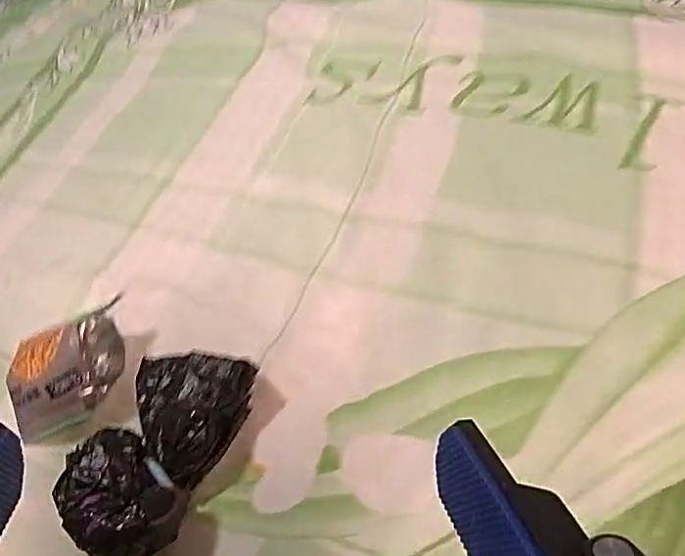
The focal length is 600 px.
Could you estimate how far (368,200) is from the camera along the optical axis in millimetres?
364

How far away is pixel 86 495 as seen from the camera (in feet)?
0.76

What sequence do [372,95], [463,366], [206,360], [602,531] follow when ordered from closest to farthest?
[602,531] → [463,366] → [206,360] → [372,95]

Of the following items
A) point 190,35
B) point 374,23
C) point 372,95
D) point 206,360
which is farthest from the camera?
point 190,35

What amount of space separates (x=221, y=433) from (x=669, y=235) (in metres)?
0.25

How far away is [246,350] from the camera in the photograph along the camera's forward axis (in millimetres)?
318

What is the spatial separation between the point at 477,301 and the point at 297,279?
103 millimetres

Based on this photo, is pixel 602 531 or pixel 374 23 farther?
pixel 374 23

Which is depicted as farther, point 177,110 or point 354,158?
point 177,110

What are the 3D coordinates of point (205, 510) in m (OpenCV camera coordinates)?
(-0.060, 0.108, 0.259)

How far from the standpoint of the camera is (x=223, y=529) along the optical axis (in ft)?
0.82

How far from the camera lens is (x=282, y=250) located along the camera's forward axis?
35.8 cm

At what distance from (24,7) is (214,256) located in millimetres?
811

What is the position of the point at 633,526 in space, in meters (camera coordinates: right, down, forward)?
(0.125, 0.101, 0.215)

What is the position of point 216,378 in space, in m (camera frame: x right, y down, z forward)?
(-0.060, 0.049, 0.286)

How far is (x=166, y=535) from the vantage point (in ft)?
0.75

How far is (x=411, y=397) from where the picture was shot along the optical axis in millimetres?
277

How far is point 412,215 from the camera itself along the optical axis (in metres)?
0.35

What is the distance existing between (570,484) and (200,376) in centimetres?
18.6

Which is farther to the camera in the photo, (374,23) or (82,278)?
(374,23)

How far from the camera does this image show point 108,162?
467 millimetres

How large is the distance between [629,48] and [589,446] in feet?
0.99

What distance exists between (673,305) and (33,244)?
0.44 metres
